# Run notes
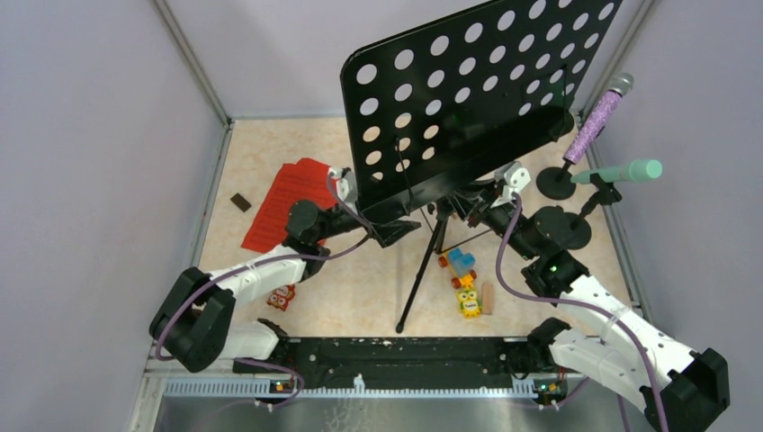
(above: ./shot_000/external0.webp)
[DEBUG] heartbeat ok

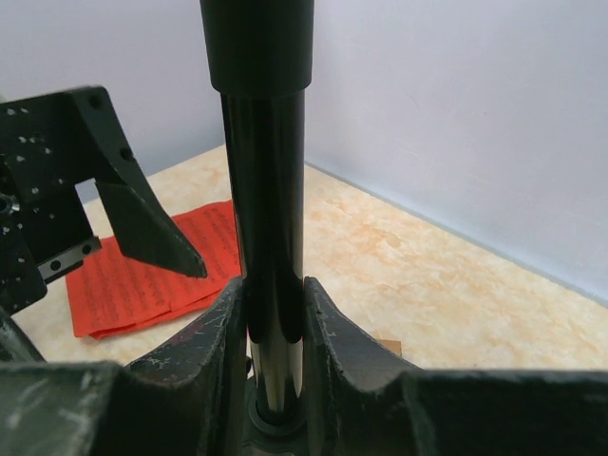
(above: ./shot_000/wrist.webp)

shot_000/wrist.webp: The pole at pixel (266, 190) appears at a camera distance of 10.3 centimeters.
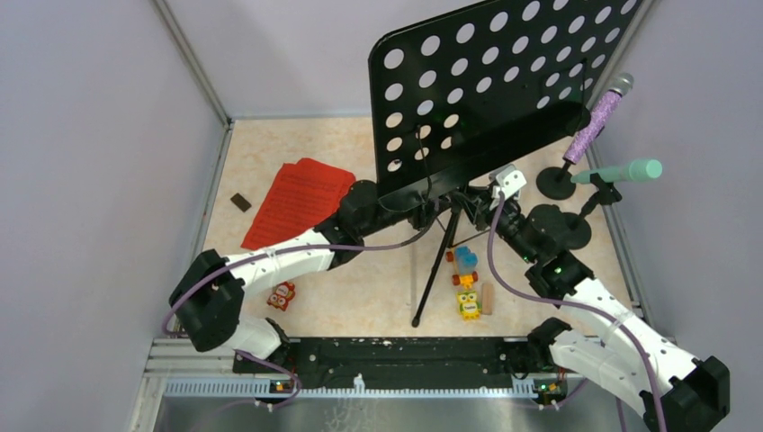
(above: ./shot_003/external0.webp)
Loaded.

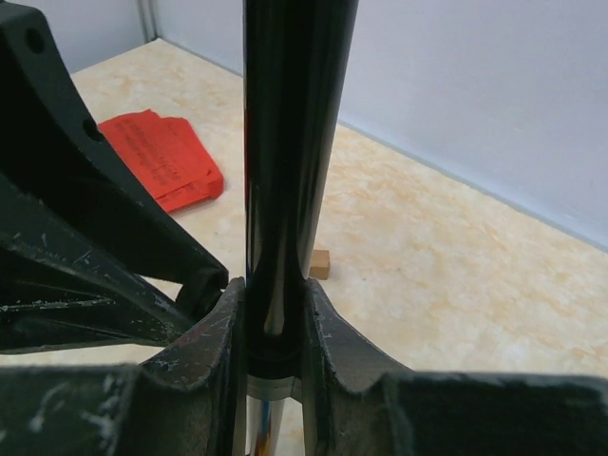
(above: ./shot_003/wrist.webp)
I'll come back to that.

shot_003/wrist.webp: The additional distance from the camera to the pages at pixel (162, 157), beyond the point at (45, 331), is 43.0 centimeters.
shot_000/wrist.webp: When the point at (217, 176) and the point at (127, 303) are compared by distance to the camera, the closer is the point at (127, 303).
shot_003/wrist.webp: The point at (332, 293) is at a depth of 46.4 centimeters.
